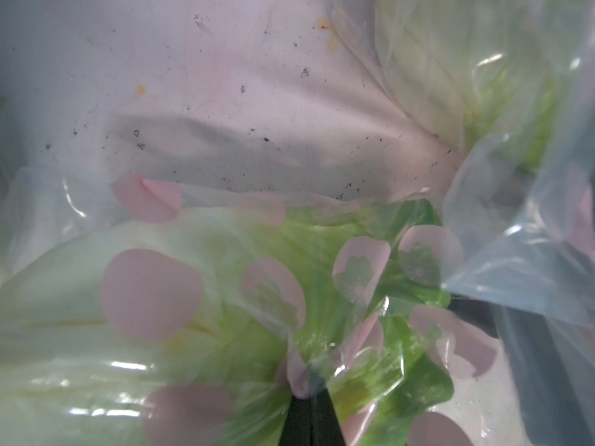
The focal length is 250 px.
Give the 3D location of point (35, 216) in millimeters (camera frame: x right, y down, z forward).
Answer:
(-128, -3, 130)

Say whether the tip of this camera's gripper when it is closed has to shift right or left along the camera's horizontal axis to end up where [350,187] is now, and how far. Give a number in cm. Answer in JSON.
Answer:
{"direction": "right", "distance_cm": 2.7}

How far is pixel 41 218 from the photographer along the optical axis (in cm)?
13.0

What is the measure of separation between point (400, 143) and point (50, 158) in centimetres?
18.6

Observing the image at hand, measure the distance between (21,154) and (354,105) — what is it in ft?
0.558

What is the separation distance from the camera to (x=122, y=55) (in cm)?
13.4

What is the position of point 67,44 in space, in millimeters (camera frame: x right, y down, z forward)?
(-109, -80, 131)

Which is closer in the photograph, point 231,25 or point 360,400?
point 360,400

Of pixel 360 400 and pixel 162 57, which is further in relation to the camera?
pixel 162 57

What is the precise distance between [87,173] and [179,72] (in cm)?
6.7

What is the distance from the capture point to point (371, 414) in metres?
0.089

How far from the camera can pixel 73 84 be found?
13.2 cm

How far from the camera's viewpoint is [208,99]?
140 mm

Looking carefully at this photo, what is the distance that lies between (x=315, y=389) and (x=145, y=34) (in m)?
0.170

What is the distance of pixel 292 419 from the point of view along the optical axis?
0.068 meters

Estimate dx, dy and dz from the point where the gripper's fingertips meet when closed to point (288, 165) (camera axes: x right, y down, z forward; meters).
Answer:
(-0.010, -0.087, 0.054)

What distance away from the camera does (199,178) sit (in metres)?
0.141

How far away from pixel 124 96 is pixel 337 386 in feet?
0.527

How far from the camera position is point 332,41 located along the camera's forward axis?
5.68 inches

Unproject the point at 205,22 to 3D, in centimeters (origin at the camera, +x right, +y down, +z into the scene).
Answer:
(-4.7, -9.6, 13.7)

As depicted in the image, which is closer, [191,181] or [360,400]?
[360,400]

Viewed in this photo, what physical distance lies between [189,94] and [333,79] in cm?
7.9

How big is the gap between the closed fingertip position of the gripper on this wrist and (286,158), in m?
0.105

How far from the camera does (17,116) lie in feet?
0.425
